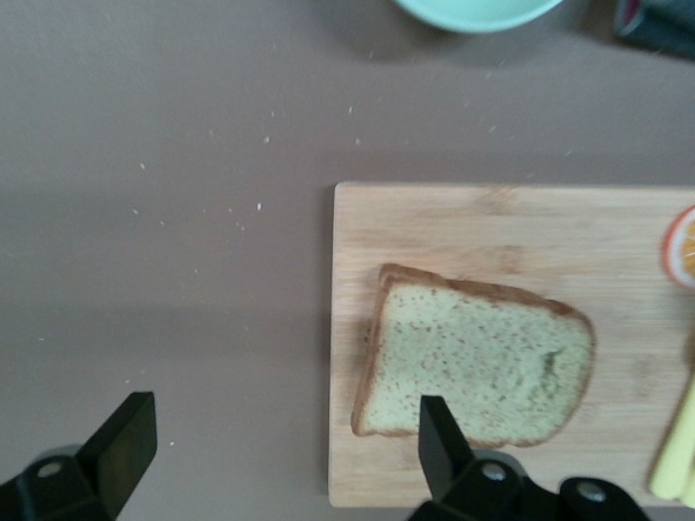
Relative to my fingers, the orange slice is on my right.
The approach depth from the fingertips to the wooden cutting board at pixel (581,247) is about 4.7 inches.
In my own camera frame, to point at the orange slice I have to go up.
The along-axis distance from the fingertips to the orange slice works out to 4.5 inches.
Viewed through the wrist-mounted camera, the wooden cutting board is displaced vertically from the gripper's boresight by 1.6 inches up.
Horizontally, the wooden cutting board is offset from the gripper to the right.
